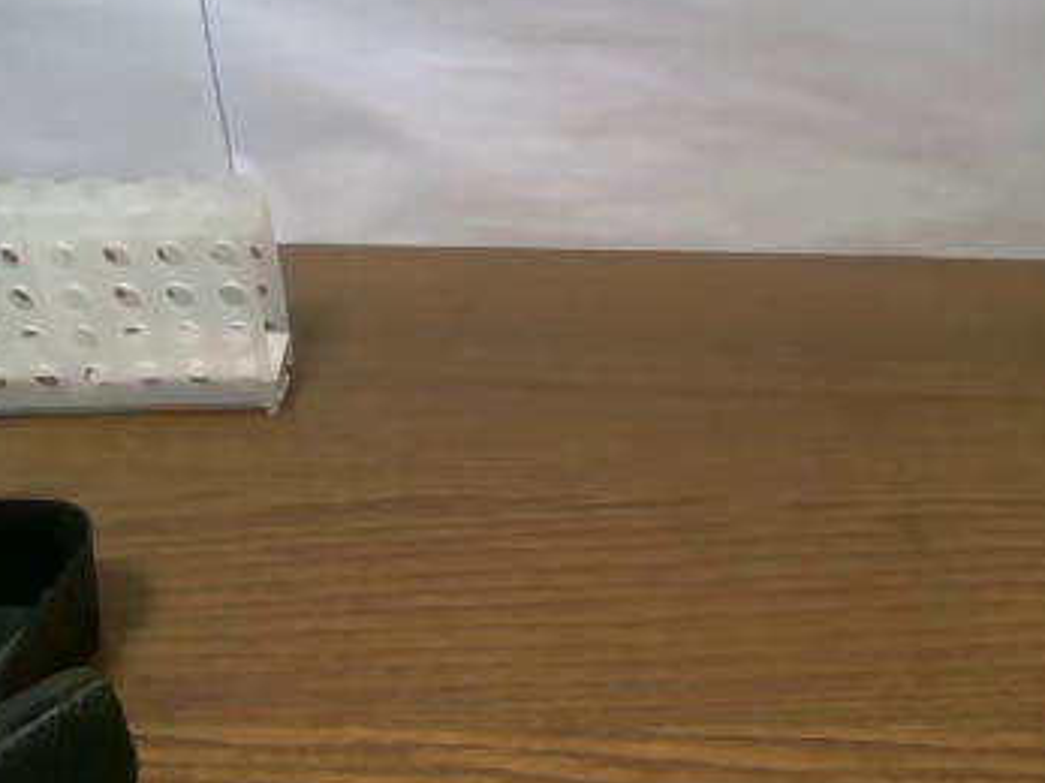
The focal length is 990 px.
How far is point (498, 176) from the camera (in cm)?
60.2
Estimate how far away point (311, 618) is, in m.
0.345
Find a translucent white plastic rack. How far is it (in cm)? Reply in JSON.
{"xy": [28, 296], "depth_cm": 42.0}
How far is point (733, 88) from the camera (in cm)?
57.7
